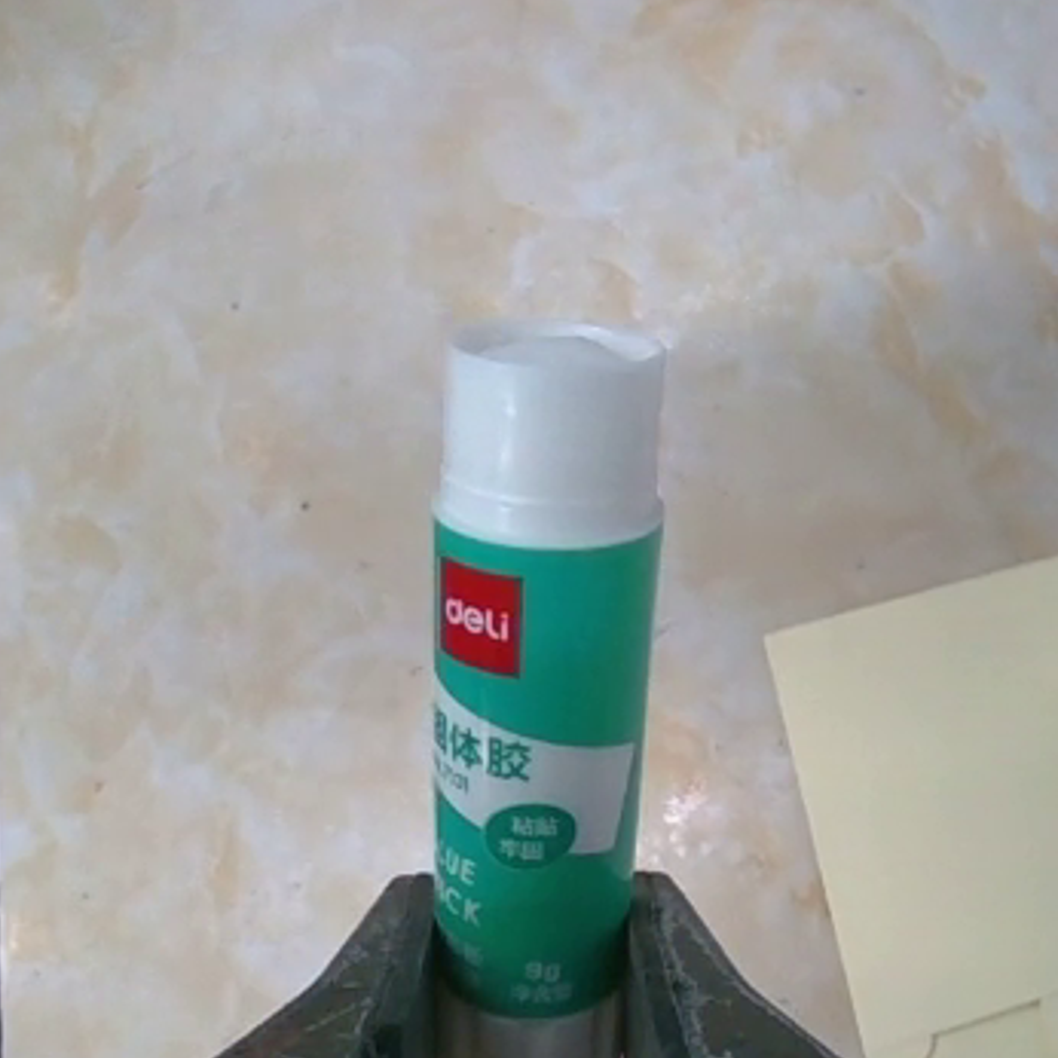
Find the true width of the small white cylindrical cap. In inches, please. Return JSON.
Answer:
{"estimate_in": 0.6}
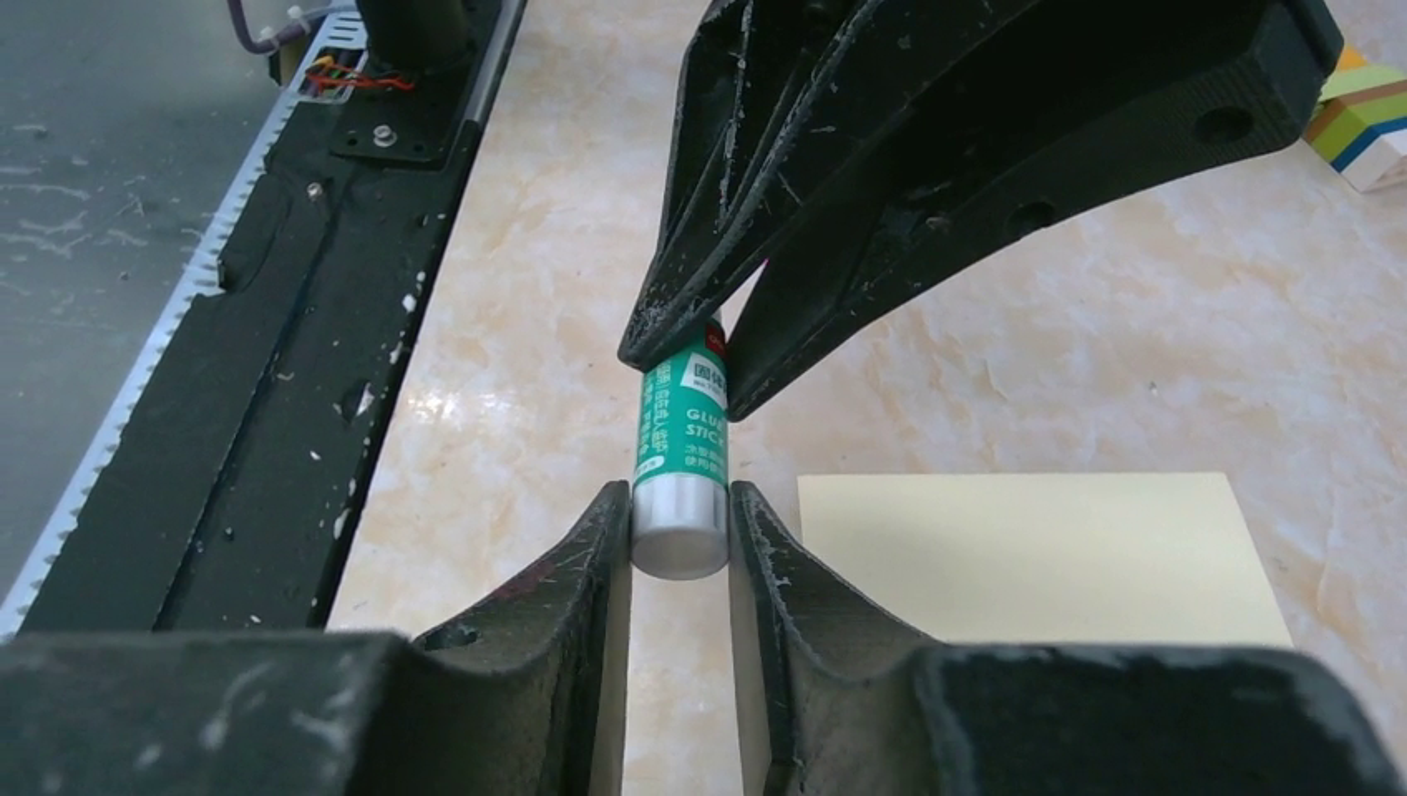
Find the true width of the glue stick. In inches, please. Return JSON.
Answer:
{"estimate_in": 0.7}
